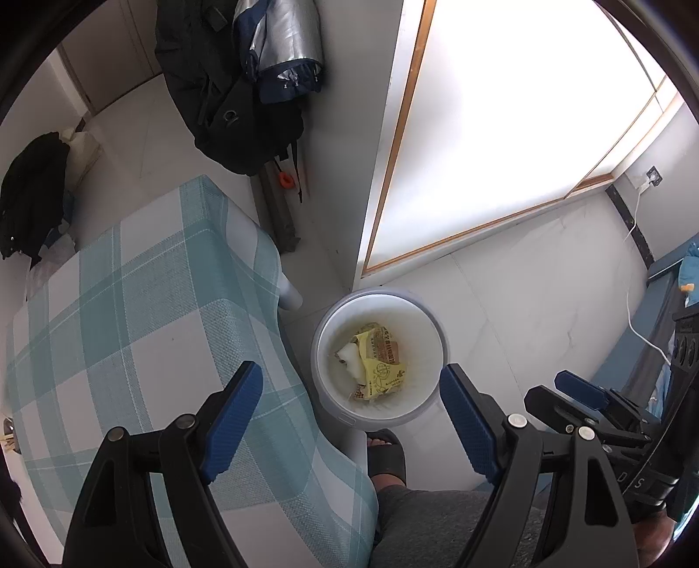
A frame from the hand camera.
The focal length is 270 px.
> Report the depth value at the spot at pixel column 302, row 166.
roughly 50.5 cm
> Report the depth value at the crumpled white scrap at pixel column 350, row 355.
roughly 49.8 cm
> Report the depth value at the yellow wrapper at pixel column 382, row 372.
roughly 51.1 cm
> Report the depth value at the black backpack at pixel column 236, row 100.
roughly 22.4 cm
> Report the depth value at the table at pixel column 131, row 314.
roughly 16.6 cm
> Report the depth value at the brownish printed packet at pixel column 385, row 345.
roughly 53.2 cm
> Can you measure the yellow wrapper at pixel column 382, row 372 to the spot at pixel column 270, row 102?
roughly 48.0 cm
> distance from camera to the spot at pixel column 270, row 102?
roughly 22.3 cm
